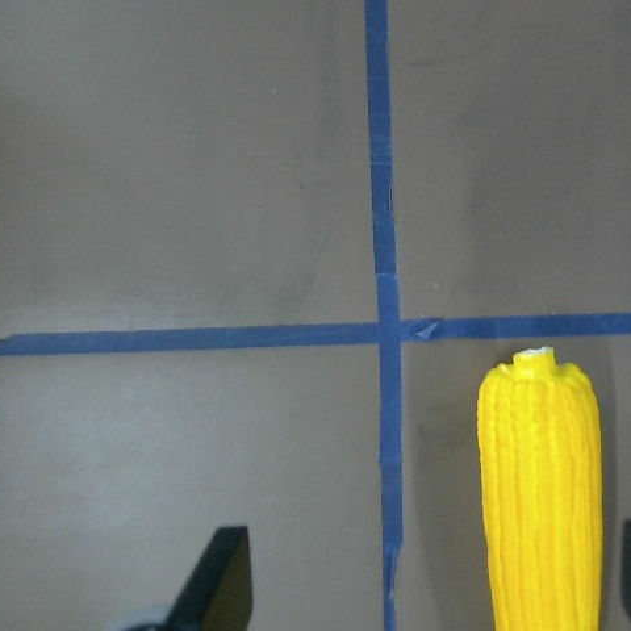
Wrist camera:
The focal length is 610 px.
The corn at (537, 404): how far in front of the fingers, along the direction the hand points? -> 0.084 m
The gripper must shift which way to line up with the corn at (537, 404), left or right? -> right
